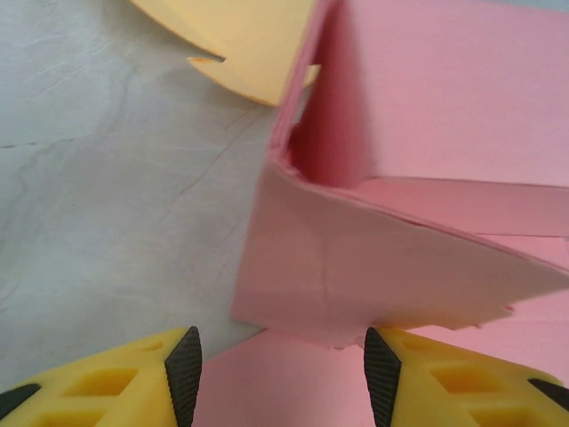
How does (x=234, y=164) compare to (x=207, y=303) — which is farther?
(x=234, y=164)

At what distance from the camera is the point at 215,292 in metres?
0.13

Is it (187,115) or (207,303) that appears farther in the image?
(187,115)

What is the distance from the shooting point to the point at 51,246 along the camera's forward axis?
0.427 feet

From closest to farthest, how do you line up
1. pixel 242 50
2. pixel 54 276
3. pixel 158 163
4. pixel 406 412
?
1. pixel 406 412
2. pixel 54 276
3. pixel 158 163
4. pixel 242 50

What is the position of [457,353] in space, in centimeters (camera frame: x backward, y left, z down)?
(-7.2, -3.7, 2.9)

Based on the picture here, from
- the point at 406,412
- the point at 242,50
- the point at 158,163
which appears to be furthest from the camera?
the point at 242,50

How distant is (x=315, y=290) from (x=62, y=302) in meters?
0.10

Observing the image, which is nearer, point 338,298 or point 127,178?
point 338,298

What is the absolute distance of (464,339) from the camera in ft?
0.47

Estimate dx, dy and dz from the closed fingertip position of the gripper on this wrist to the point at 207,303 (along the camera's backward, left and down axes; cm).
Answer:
(-3.9, 2.8, -0.2)

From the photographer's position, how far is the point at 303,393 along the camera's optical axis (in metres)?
0.12

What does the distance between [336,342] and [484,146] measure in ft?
0.30

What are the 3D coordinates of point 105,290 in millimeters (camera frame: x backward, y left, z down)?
(-127, 64, 28)

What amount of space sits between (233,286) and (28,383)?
0.08 m

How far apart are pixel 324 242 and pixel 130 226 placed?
102mm

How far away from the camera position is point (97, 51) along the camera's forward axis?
0.558 feet

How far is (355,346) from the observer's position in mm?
134

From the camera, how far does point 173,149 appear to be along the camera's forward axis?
15.5 cm

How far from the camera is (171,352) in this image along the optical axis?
74 mm

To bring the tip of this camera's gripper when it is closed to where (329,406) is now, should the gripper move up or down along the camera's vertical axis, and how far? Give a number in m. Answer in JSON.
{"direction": "down", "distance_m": 0.033}

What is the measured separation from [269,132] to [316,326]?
0.312 ft

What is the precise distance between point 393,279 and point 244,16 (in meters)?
0.18

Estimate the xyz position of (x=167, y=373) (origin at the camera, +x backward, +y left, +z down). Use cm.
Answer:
(-6.9, 2.2, 3.2)

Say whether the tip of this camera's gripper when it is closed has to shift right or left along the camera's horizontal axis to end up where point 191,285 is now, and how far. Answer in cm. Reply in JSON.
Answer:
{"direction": "left", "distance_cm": 3.4}

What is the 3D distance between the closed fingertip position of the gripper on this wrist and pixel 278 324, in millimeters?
27

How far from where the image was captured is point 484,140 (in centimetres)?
5.2
